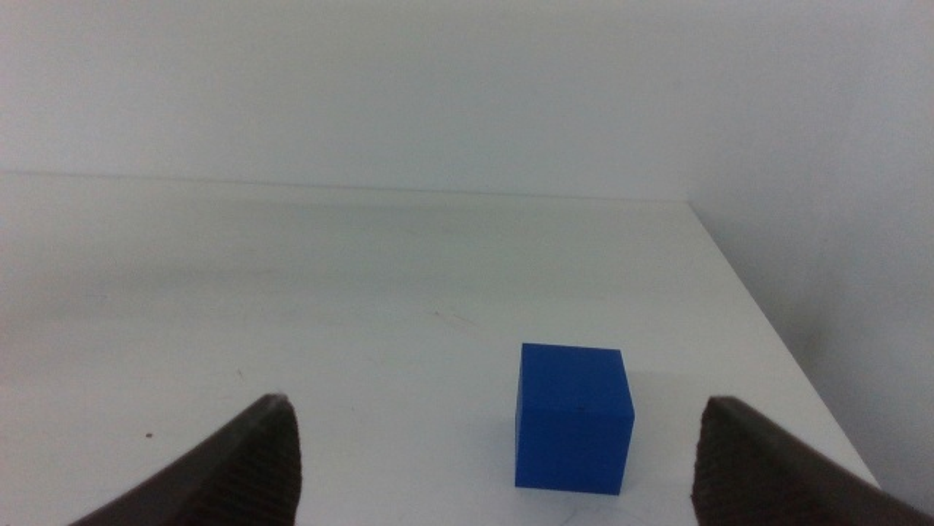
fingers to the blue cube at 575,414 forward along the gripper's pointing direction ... 15 cm
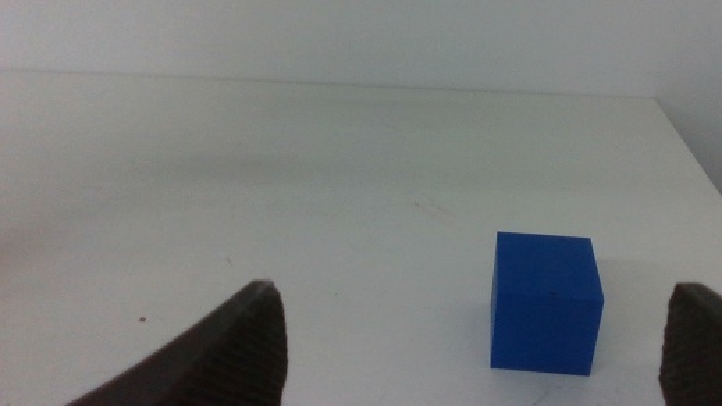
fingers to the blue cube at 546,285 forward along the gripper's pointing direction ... 15 cm
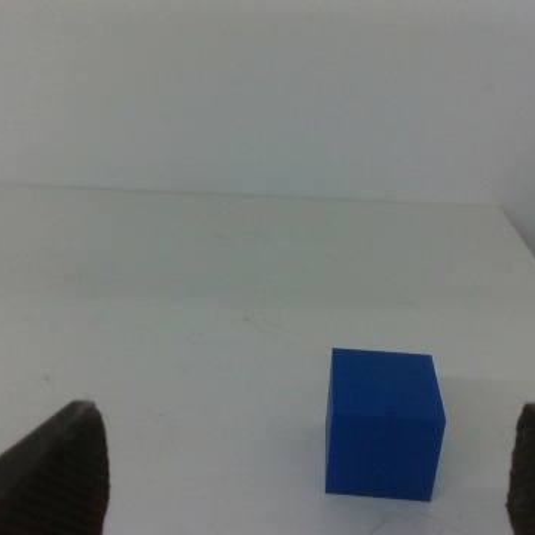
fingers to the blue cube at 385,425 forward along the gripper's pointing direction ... 15 cm
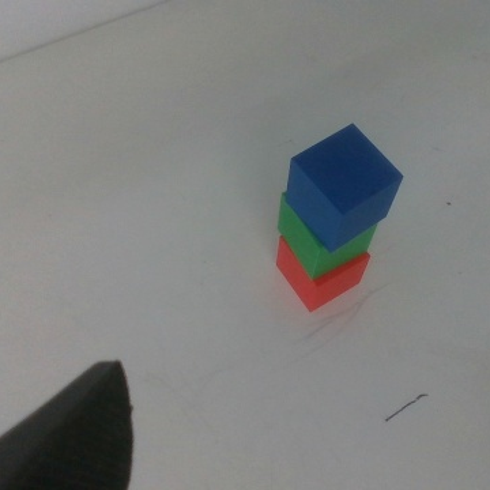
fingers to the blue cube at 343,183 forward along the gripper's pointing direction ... 26 cm
